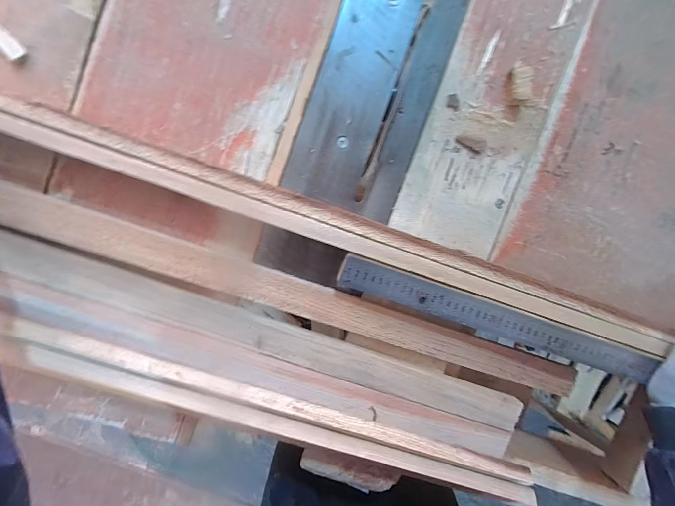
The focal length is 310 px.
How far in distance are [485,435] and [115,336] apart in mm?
486

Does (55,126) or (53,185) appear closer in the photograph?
(55,126)

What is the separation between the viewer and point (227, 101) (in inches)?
15.00

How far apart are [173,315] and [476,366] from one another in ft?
1.28

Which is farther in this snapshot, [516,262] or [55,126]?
[516,262]

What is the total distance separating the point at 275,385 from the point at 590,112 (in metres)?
0.55

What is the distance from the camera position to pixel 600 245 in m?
0.42

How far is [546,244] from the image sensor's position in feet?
1.38

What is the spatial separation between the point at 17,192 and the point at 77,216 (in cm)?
6.4

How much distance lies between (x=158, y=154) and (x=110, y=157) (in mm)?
48

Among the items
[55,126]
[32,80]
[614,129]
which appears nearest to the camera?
[55,126]

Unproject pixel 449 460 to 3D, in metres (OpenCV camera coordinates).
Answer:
(0.143, 0.264, 0.392)

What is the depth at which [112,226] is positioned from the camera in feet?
1.18

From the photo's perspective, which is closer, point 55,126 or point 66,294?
point 55,126

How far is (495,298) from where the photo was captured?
374 mm

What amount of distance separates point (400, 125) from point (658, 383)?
0.45 m

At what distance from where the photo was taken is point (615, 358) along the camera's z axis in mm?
378

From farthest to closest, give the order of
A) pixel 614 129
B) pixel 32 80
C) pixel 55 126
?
pixel 614 129 > pixel 32 80 > pixel 55 126

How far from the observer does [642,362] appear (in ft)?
1.24

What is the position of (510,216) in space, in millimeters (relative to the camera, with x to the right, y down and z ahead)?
(236, -50, 421)

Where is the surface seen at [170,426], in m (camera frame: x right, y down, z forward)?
(-0.216, 0.225, 0.398)

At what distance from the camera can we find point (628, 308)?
0.44 m

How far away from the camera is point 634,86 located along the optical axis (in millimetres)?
410
